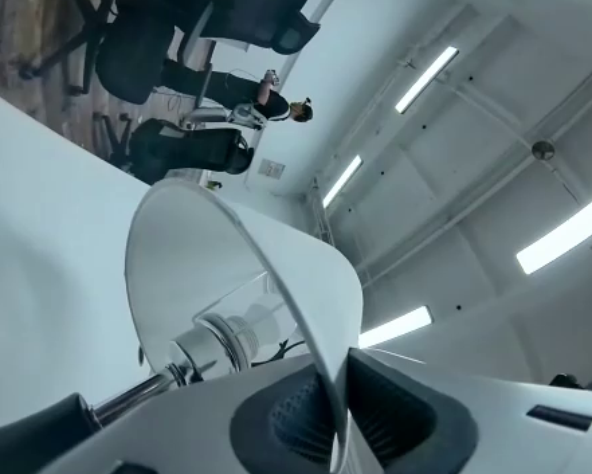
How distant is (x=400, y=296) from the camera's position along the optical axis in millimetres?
2874

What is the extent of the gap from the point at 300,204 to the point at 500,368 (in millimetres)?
5188

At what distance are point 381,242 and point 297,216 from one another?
241.8 centimetres

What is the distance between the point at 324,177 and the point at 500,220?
3714 mm

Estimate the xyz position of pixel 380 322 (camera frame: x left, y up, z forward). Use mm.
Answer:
(-1429, -1513, 3145)

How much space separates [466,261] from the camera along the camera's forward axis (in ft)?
6.62

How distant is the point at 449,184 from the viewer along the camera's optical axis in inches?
90.48

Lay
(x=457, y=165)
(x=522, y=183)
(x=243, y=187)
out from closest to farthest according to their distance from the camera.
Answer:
(x=522, y=183)
(x=457, y=165)
(x=243, y=187)

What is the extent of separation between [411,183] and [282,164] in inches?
114.96

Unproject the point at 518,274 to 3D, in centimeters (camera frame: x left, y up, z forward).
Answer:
(-242.7, -39.9, 139.4)

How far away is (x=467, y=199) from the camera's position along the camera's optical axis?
6.584 feet

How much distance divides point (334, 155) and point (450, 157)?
251.5 centimetres

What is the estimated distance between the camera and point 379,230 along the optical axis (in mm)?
3363

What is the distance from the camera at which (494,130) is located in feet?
5.55

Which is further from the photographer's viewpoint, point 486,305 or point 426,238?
point 426,238

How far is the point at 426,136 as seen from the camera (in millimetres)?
2703

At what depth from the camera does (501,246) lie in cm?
162.8

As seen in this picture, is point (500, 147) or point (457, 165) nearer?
point (500, 147)

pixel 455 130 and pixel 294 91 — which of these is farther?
pixel 294 91

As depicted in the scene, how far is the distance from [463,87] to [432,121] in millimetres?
741

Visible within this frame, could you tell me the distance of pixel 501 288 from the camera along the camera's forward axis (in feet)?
5.11

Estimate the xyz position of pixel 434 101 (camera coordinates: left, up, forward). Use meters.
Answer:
(-2.063, 2.233, 2.427)

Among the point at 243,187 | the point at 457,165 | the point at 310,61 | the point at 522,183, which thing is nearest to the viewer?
the point at 522,183
